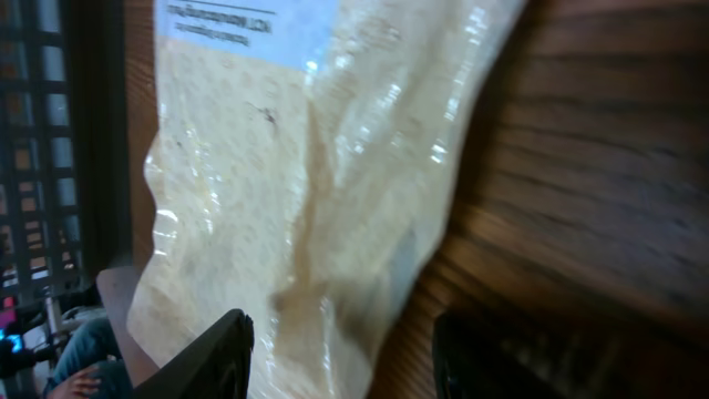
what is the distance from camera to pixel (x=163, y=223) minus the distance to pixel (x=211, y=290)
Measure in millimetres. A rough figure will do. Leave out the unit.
24
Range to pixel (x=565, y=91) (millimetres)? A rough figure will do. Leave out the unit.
72
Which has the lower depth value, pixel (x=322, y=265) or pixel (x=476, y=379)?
pixel (x=476, y=379)
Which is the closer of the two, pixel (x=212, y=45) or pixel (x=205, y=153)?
pixel (x=212, y=45)
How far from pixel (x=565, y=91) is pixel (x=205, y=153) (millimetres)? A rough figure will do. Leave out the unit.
101
